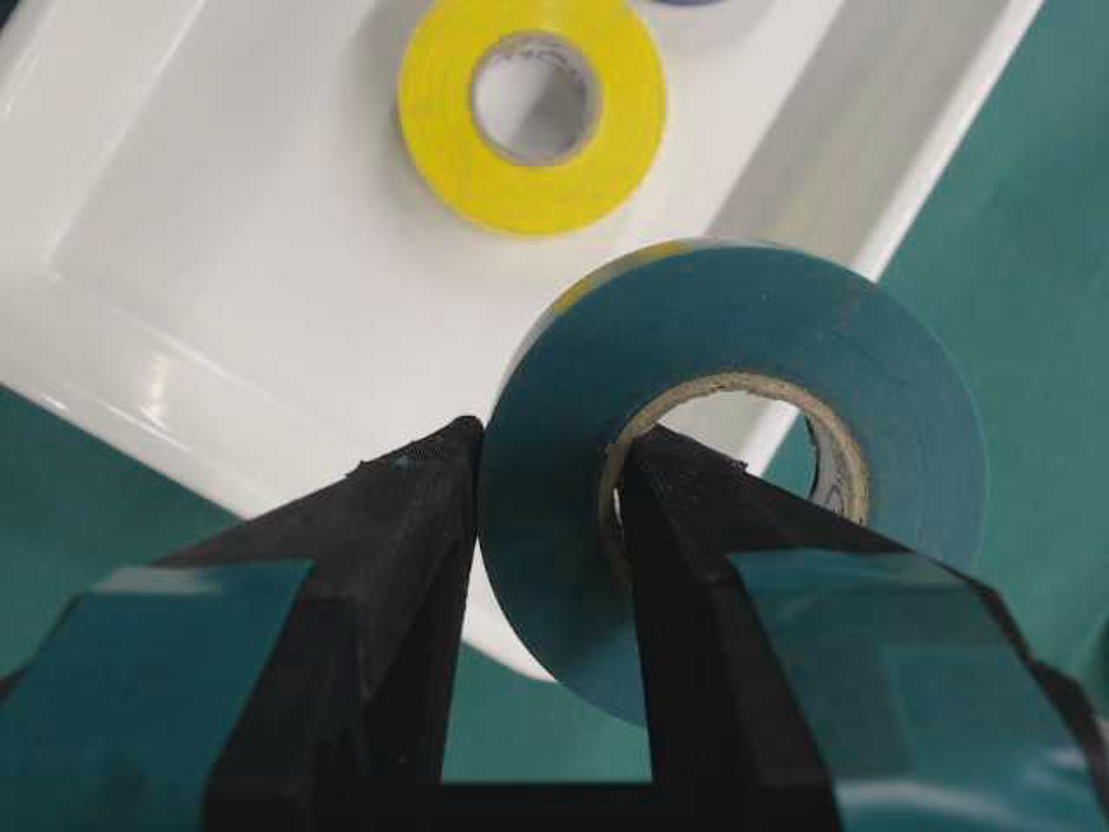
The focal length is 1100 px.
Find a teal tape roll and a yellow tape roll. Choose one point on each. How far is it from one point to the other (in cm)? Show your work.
Teal tape roll: pixel (680, 312), depth ≈ 13.8 cm
Yellow tape roll: pixel (595, 39), depth ≈ 30.3 cm
Difference in the image plane ≈ 9.0 cm
Depth difference = 30.3 - 13.8 = 16.5 cm
Straight-line distance = sqrt(difference in the image plane^2 + depth difference^2) = sqrt(9.0^2 + 16.5^2) = 18.8 cm
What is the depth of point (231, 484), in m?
0.281
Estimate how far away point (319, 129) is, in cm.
31.6
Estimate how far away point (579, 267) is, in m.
0.329
